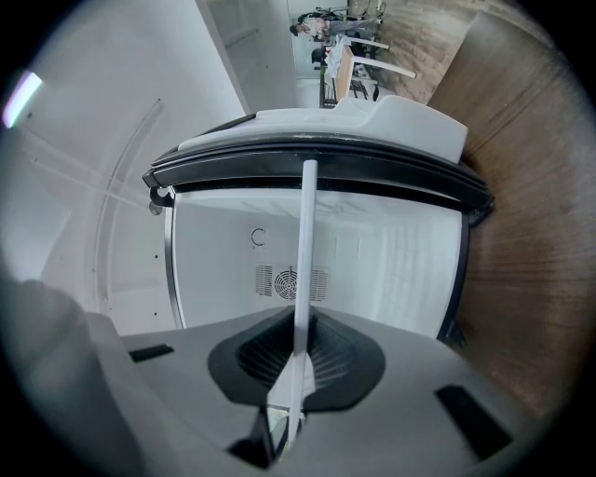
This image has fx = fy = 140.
line length point (203, 257) to point (203, 236) (centimeters): 3.9
nearer the camera, point (203, 236) or point (293, 327): point (293, 327)
closer one (point (368, 267), point (218, 303)): point (218, 303)
point (331, 164) / point (279, 138) distance (centimeters): 5.0
